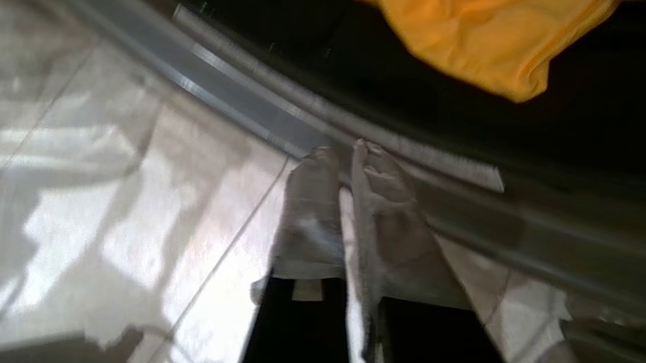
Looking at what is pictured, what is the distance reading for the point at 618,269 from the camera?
9.07 inches

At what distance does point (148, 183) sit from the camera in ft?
2.060

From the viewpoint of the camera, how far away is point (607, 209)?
0.221 m

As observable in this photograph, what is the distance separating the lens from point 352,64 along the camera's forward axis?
27.4 centimetres

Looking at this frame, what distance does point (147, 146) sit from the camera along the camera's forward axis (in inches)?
24.97

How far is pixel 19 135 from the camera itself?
0.640 metres

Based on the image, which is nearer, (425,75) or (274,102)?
(425,75)

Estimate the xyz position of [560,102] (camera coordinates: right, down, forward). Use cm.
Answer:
(11.1, -3.7, 21.7)

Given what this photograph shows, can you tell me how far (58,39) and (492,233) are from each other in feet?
2.183

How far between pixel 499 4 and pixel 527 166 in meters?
0.080

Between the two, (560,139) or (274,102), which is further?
(274,102)

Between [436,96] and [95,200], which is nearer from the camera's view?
[436,96]

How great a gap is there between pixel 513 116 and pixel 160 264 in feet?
1.699

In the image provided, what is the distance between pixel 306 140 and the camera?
1.082 feet

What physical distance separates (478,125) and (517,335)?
1.481ft

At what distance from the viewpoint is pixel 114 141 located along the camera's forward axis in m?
0.636

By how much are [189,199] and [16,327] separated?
0.292 m

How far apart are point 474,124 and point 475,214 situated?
0.221 ft

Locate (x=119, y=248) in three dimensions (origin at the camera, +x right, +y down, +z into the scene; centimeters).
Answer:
(-27.9, 9.2, 61.7)

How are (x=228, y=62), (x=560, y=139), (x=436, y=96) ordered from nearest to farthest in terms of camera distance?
(x=560, y=139) → (x=436, y=96) → (x=228, y=62)

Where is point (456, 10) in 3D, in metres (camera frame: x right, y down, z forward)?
(0.066, -0.086, 0.229)

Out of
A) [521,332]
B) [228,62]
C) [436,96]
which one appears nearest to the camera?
[436,96]

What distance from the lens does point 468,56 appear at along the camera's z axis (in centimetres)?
22.8
